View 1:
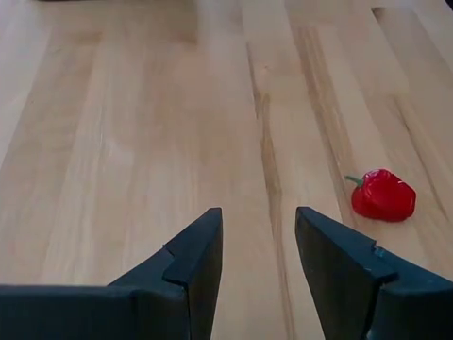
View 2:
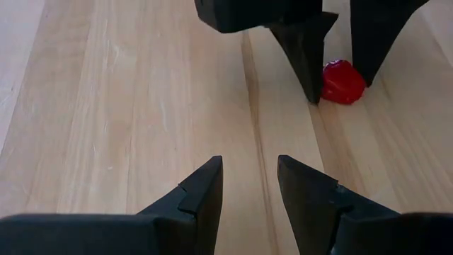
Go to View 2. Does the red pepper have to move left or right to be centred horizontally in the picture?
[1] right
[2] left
[2] left
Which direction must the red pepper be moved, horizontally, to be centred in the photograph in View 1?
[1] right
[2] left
[2] left
